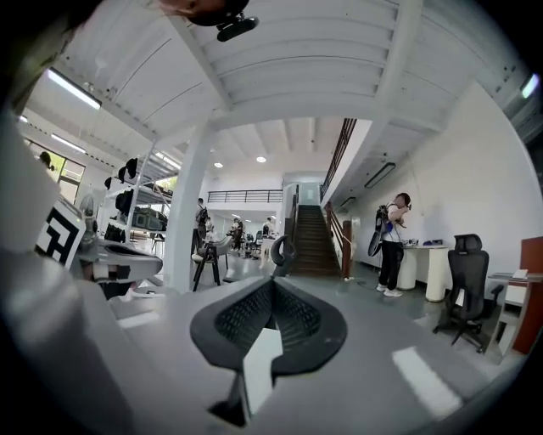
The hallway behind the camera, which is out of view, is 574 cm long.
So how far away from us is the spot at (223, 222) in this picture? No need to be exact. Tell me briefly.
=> The spot at (223, 222) sits 4.8 meters from the camera.
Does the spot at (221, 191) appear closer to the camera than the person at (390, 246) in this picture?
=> no
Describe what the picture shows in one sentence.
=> A fisheye view from a gripper shows a bright white workspace with a staircase, a shelving rack, a desk with a black office chair, and people standing around.
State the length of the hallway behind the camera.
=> 574 cm
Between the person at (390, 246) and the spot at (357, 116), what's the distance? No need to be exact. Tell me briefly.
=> The spot at (357, 116) lies at a distance from the person at (390, 246) of about 1.8 meters.
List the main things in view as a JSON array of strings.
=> ["gripper", "staircase", "railing", "person", "office chair", "desk", "shelving rack", "pillar", "ceiling lights", "black-and-white marker"]
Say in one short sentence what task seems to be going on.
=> A gripper is held over a grey surface with nothing clearly in its grasp, so the exact task isn't clear.
